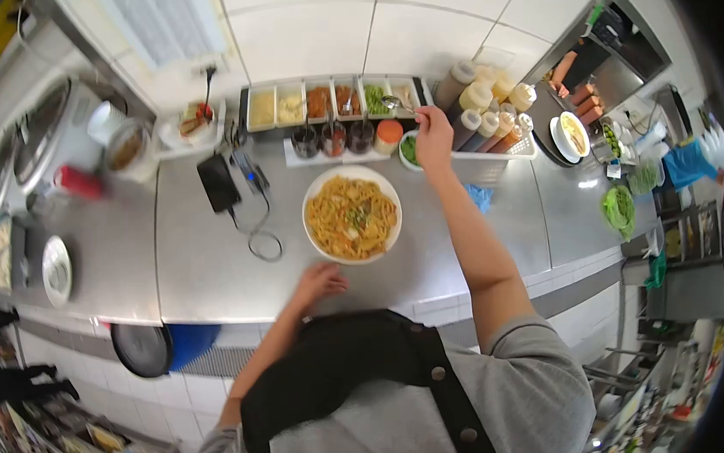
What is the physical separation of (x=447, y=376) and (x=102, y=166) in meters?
0.961

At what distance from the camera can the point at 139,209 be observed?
565mm

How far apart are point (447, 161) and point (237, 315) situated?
1.981 ft

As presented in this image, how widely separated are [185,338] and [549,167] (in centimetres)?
161.4

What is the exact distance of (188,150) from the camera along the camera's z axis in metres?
0.576

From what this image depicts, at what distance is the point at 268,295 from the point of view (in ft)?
2.065

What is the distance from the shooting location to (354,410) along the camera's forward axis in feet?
0.666

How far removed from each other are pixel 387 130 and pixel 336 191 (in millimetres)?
195

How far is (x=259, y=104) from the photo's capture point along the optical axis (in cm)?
60.7

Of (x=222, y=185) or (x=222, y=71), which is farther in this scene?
(x=222, y=185)

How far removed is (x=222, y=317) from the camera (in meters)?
0.591

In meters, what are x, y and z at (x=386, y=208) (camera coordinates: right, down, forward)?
(0.058, -0.044, 0.641)

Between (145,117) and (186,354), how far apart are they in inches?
39.76

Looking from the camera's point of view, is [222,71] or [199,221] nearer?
[222,71]

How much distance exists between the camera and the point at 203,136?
0.568 m

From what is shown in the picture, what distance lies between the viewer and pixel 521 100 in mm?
593

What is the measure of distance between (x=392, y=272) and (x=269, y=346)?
49.1 cm

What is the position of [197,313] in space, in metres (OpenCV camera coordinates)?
(-0.423, 0.229, 0.570)

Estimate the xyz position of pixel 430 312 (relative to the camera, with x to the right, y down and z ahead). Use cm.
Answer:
(40.9, 50.3, 148.5)

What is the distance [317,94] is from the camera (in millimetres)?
627
